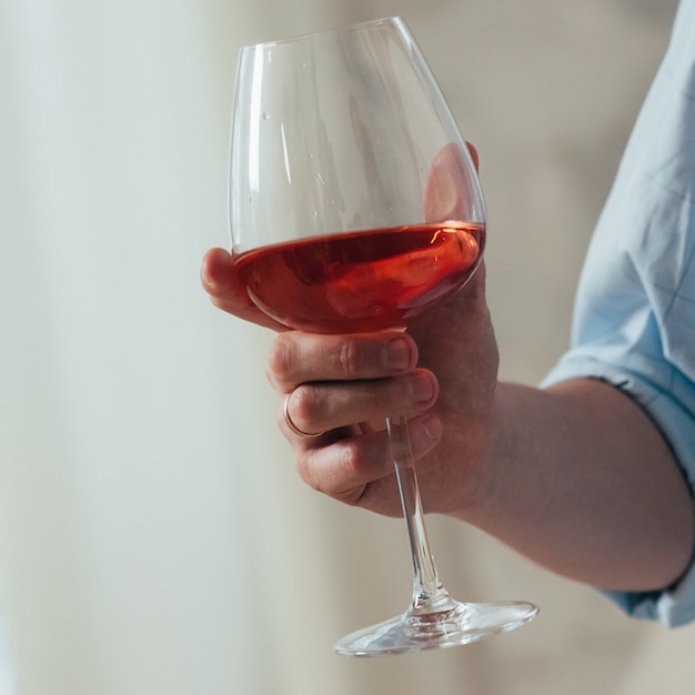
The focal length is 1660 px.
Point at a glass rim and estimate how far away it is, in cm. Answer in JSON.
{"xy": [332, 30], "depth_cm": 57.8}
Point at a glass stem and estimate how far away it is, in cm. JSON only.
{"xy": [413, 516], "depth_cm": 60.8}
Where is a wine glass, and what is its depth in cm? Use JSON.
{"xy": [362, 240], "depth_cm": 57.0}
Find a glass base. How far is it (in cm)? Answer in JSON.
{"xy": [437, 627], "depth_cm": 58.5}
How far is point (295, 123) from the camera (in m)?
0.575
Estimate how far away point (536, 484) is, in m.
0.829
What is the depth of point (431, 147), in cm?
58.2
